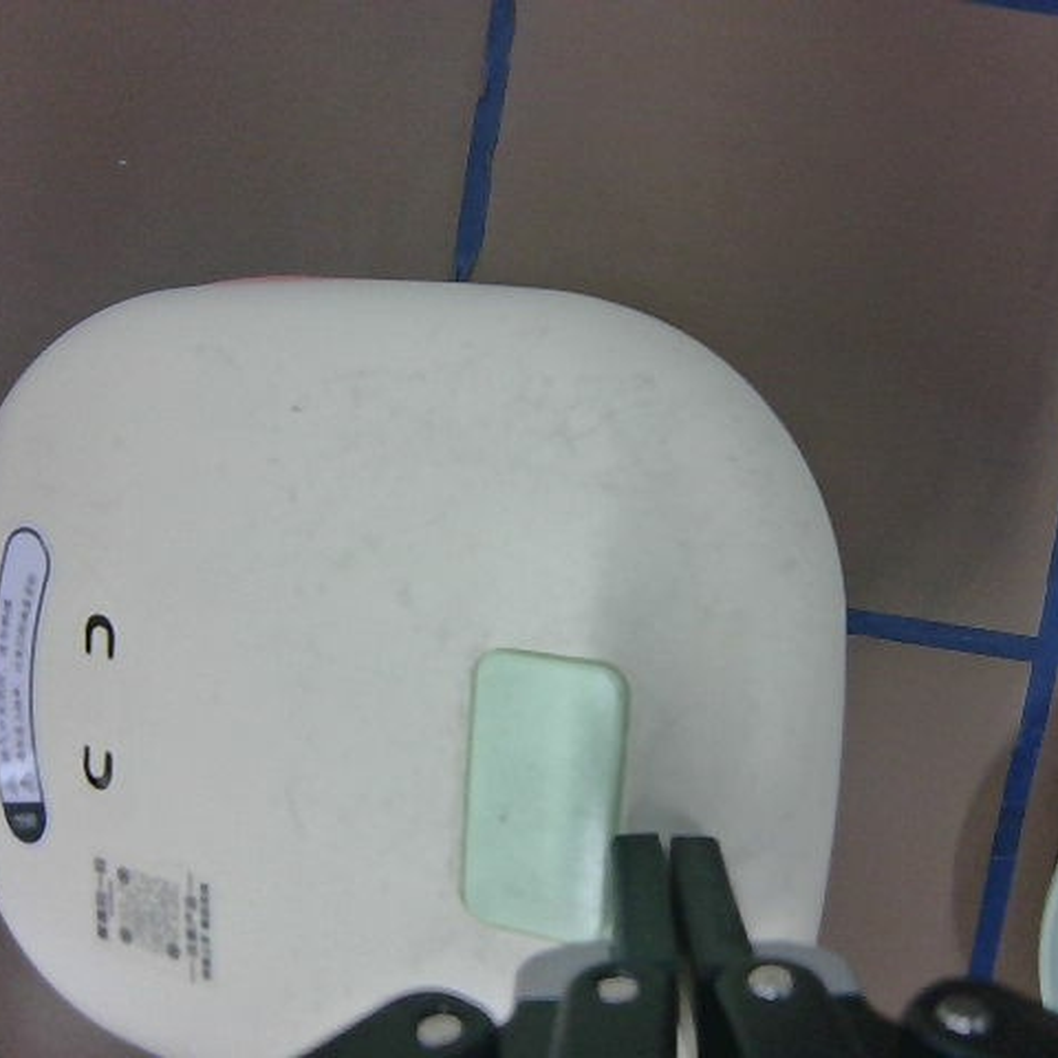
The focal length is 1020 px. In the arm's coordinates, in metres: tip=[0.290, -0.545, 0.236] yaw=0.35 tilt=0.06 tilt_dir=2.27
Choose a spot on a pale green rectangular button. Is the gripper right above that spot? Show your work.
Pale green rectangular button: pixel (545, 790)
Spot straight below the gripper: (657, 831)
Gap right in the picture ≈ -0.021 m
Gap up in the picture ≈ 0.009 m
Picture right, in the arm's axes = (cos(yaw), sin(yaw)) = (cos(0.35), sin(0.35)) = (0.939, 0.343)
Picture up, in the arm's axes = (-sin(yaw), cos(yaw)) = (-0.343, 0.939)
Move = gap right × picture right + gap up × picture up = -0.021 × (0.939, 0.343) + 0.009 × (-0.343, 0.939) = (-0.023, 0.001) m
Goal = tip + move = (0.290, -0.545) + (-0.023, 0.001) = (0.267, -0.544) m
Distance to move = √((-0.023)² + 0.001²) = 0.023 m
Lined up (within 0.02 m)? 0.023 ≥ 0.02, so no
